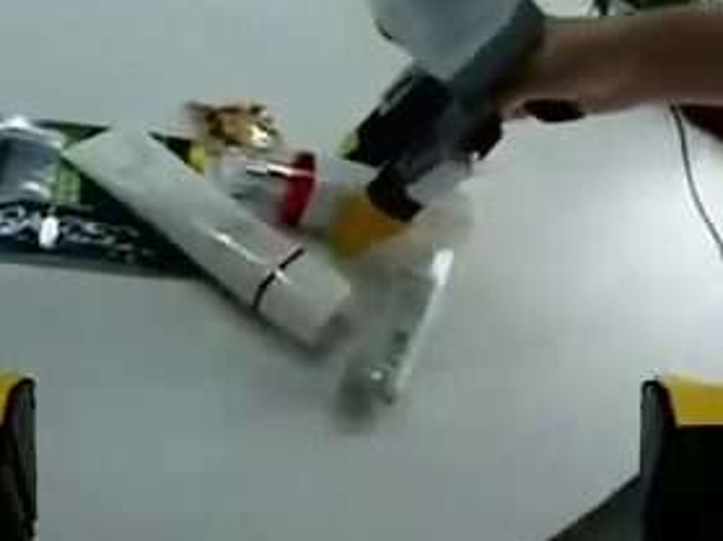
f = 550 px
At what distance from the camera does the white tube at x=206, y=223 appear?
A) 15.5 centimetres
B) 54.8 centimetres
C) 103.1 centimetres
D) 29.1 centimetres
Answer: D)
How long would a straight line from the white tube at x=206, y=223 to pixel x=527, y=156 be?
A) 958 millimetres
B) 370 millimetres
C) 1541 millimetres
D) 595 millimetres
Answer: B)
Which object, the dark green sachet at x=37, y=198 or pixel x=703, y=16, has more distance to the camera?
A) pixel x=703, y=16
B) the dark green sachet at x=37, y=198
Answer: B)
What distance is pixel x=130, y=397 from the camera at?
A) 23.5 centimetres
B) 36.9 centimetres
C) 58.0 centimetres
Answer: A)
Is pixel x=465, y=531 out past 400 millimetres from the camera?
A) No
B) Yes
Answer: A)
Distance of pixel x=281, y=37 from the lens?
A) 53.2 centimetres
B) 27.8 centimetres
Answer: A)
